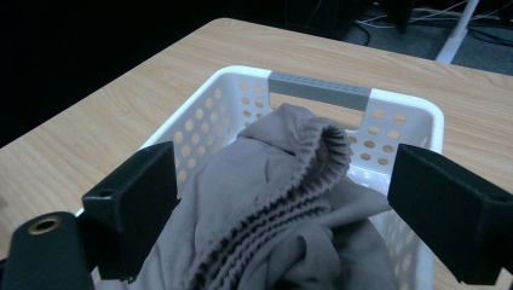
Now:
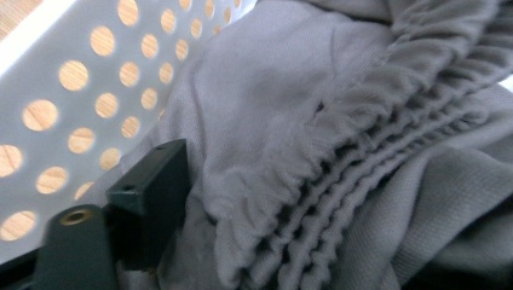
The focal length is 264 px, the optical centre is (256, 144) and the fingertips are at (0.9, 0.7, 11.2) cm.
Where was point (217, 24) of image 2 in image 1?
[215, 147]
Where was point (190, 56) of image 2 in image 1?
[196, 165]
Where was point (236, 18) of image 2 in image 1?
[225, 145]
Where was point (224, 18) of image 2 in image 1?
[219, 142]
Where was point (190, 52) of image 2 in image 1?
[196, 164]
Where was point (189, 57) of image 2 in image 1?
[196, 166]
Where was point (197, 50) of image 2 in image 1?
[201, 163]
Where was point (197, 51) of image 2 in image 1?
[200, 164]
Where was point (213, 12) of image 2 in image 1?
[212, 140]
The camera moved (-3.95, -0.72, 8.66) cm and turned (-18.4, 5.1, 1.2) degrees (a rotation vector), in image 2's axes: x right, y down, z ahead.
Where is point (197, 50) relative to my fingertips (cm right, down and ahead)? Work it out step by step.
Match in image 1: (201, 163)
Lens distortion: small
Without the rotation = (201, 163) rotated by (18.4, -5.1, -1.2) degrees = (173, 78)
Disparity in y = 78 − 50 = 28 px
Pixels from centre = 78 − 144 = -66 px
Depth = (focal length × move down − pixels from centre × move ahead) / disparity = (264 × (-0.72) − (-66) × 8.66) / 28 = (-190.08 − (-571.56)) / 28 = 381.48 / 28 = 13.6 cm
Right of the camera = (x − centre x) × depth / focal length = (197 − 256) × 13.6 / 264 = -3.0 cm
Down from the camera = (y − centre y) × depth / focal length = (50 − 144) × 13.6 / 264 = -4.8 cm
From the fingertips = (right, down, depth) − fingertips = (-3.0, -4.8, 13.6) − (0.9, 0.7, 11.2) = (-3.9, -5.5, 2.4) cm
Between the fingers? no
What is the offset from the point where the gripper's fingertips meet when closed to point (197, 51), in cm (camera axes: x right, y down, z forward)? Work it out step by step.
Match in image 1: (200, 164)
Lens distortion: small
Without the rotation = (200, 164) rotated by (18.4, -5.1, -1.2) degrees = (172, 79)
Disparity in y = 79 − 51 = 28 px
Pixels from centre = 79 − 144 = -65 px
Depth = (focal length × move down − pixels from centre × move ahead) / disparity = (264 × (-0.72) − (-65) × 8.66) / 28 = (-190.08 − (-562.9)) / 28 = 372.82 / 28 = 13.3 cm
Right of the camera = (x − centre x) × depth / focal length = (197 − 256) × 13.3 / 264 = -3.0 cm
Down from the camera = (y − centre y) × depth / focal length = (51 − 144) × 13.3 / 264 = -4.7 cm
From the fingertips = (right, down, depth) − fingertips = (-3.0, -4.7, 13.3) − (0.9, 0.7, 11.2) = (-3.9, -5.4, 2.1) cm
Between the fingers? no
